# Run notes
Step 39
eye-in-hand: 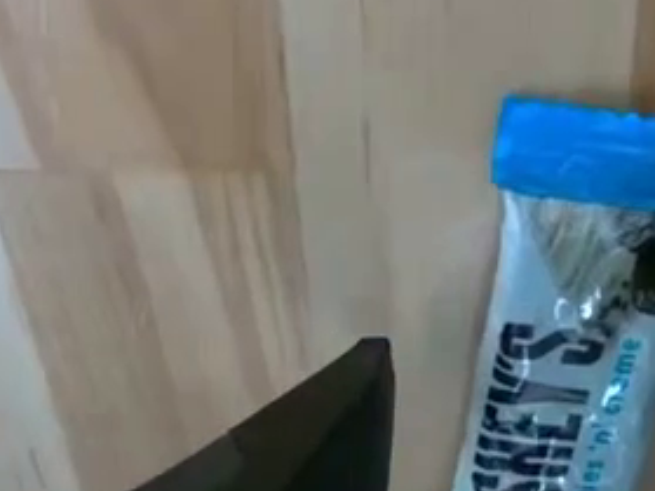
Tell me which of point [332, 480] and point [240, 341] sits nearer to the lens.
point [332, 480]
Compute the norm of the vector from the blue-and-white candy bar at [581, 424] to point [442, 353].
23 millimetres
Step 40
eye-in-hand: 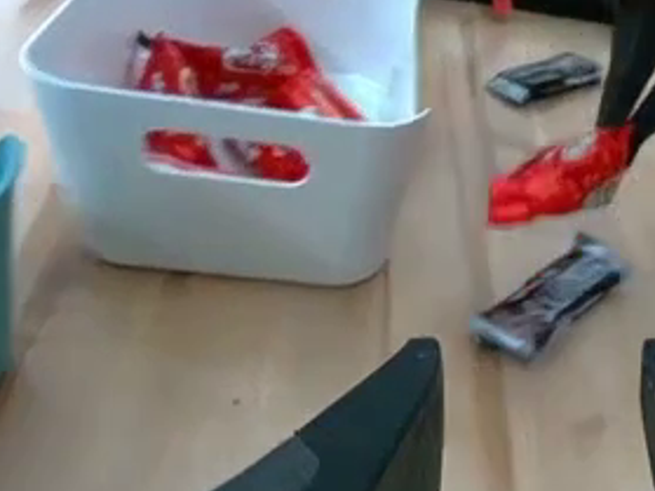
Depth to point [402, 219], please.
351 millimetres
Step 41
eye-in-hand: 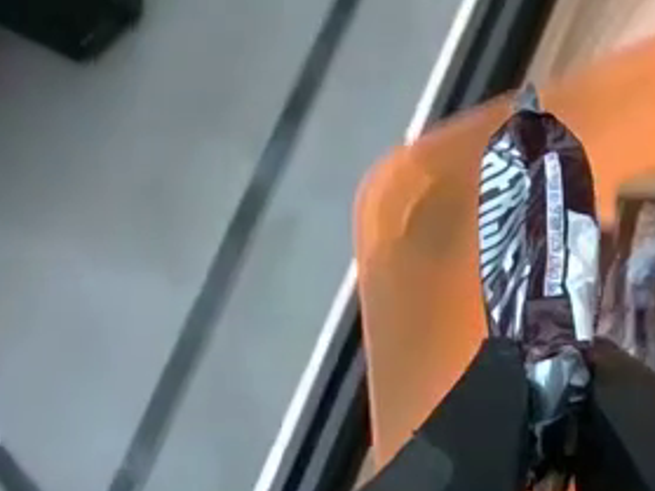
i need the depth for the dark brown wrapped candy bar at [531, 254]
101 millimetres
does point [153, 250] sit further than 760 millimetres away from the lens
yes
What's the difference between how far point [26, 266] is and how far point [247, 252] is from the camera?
556 millimetres
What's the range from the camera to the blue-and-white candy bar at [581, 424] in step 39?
108 millimetres
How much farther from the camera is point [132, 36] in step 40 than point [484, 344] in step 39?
268 millimetres
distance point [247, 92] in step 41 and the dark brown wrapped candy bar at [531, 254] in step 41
1757 millimetres
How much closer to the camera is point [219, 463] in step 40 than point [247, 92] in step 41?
1562 millimetres
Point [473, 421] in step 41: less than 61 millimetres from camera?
no
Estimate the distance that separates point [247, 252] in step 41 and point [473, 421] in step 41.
1608 millimetres
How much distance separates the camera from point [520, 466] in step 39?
114 millimetres
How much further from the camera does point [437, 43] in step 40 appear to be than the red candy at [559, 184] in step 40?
257 millimetres
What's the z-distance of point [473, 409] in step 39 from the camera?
113 millimetres
